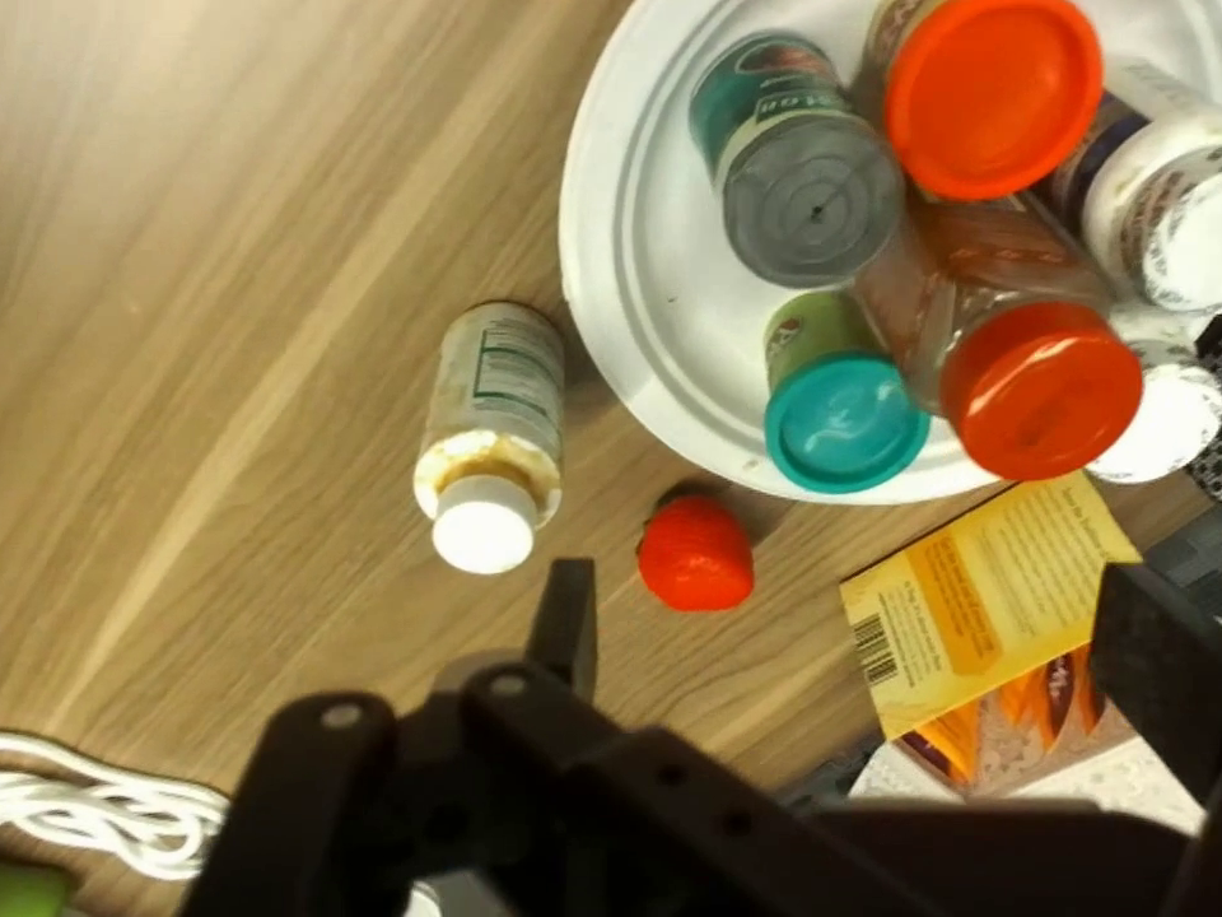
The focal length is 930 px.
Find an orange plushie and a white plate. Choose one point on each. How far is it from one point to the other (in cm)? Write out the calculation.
Orange plushie: pixel (695, 554), depth ≈ 34.0 cm
White plate: pixel (648, 299), depth ≈ 30.2 cm
Offset across the image ≈ 8.8 cm
Depth offset = 34.0 - 30.2 = 3.8 cm
Total distance = √(offset across the image² + depth offset²) = √(8.8² + 3.8²) = 9.6 cm
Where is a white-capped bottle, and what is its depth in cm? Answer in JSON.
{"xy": [500, 381], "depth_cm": 27.3}
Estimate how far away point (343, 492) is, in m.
0.358
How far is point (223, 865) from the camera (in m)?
0.085
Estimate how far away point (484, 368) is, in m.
0.277
